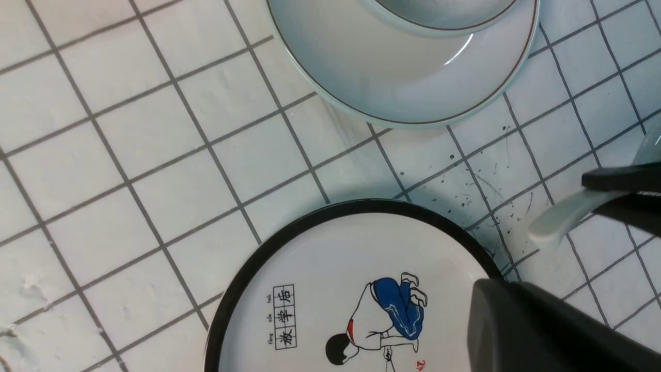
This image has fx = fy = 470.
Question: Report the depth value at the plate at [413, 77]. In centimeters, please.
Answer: about 29.3 centimetres

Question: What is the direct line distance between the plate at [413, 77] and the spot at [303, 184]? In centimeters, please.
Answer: about 9.7 centimetres

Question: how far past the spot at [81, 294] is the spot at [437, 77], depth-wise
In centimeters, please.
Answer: about 4.5 centimetres

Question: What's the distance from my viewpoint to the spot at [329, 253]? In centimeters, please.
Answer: about 27.7 centimetres

